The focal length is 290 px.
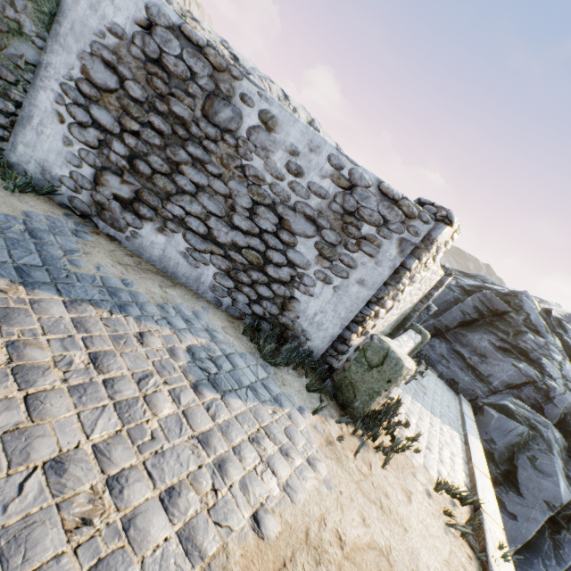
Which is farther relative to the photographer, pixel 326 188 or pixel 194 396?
pixel 326 188

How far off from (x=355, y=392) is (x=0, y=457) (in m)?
3.80

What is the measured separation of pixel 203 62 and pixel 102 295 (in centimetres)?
314

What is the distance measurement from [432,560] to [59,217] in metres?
6.01

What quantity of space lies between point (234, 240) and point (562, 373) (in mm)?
12075

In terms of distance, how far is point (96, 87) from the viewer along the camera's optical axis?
147 inches

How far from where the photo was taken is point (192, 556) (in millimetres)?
1747

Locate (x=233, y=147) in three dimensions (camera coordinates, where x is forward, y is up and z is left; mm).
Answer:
(3908, 1887, 714)

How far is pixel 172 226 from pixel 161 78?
188 cm

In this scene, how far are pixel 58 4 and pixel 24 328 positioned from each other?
3988mm

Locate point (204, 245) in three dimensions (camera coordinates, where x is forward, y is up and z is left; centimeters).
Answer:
(430, 60, 122)

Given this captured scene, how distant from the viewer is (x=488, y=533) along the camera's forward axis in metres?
3.77

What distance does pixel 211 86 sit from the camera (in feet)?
12.2

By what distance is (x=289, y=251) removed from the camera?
4.30 m

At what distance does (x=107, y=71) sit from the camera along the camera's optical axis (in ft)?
12.1

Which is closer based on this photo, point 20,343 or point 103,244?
point 20,343

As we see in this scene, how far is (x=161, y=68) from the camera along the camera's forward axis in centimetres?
366

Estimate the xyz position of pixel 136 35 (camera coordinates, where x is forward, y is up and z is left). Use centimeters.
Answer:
(356, 312, 186)

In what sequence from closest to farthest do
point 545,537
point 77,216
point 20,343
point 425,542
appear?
point 20,343
point 425,542
point 77,216
point 545,537

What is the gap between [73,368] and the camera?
7.43 ft

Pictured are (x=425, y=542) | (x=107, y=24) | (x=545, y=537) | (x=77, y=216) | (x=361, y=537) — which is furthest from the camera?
(x=545, y=537)

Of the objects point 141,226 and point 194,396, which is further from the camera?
point 141,226

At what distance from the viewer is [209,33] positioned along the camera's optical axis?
12.3 metres
